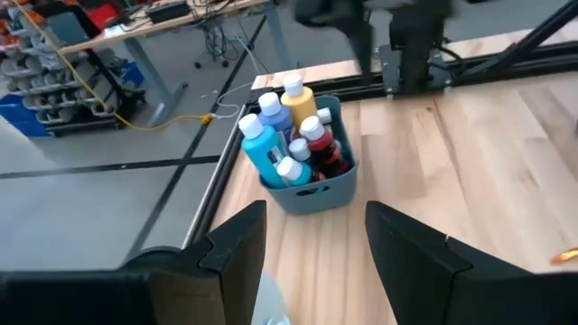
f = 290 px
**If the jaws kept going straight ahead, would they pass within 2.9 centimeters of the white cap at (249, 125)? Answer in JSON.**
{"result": false}

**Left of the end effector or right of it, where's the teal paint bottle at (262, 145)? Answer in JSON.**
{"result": "left"}

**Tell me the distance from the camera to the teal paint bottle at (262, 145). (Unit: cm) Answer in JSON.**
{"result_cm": 37.9}

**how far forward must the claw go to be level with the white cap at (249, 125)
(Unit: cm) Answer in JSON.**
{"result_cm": 27.5}

